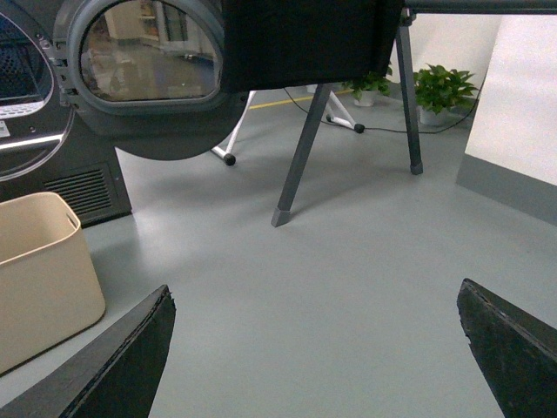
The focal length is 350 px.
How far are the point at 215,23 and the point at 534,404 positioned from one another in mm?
871

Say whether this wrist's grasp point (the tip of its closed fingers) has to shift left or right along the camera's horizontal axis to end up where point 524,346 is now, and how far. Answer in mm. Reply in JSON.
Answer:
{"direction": "right", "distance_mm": 46}

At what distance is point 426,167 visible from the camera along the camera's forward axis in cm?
147.0

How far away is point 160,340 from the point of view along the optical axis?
0.091 m

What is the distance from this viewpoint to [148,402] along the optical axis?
0.086m

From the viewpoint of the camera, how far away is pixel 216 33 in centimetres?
78.7

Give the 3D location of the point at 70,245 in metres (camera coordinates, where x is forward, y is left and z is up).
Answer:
(0.698, 0.422, -0.065)

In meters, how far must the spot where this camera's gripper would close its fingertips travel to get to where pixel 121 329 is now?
0.049

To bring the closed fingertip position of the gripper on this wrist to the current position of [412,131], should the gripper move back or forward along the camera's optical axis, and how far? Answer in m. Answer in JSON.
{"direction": "forward", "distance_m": 1.288}

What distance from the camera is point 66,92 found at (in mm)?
843

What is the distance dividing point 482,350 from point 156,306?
0.085 metres

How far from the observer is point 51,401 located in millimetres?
61

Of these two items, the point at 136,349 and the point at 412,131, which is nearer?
the point at 136,349

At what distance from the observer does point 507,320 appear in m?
0.080

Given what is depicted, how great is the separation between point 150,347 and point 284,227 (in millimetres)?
1010

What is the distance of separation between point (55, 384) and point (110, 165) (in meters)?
1.101

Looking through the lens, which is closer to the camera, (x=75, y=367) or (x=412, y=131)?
(x=75, y=367)

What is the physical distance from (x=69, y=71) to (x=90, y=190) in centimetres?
35.6

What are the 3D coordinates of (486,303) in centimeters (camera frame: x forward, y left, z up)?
(8.8, -5.3, -2.3)

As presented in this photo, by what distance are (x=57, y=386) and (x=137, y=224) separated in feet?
3.768

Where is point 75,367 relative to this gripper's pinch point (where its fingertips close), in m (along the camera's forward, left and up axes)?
(-0.031, 0.049, -0.009)

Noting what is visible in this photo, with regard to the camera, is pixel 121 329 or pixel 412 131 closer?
pixel 121 329

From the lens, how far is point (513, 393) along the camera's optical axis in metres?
0.079

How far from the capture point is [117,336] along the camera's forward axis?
77 mm

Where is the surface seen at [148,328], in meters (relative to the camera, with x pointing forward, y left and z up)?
(0.083, 0.031, -0.028)
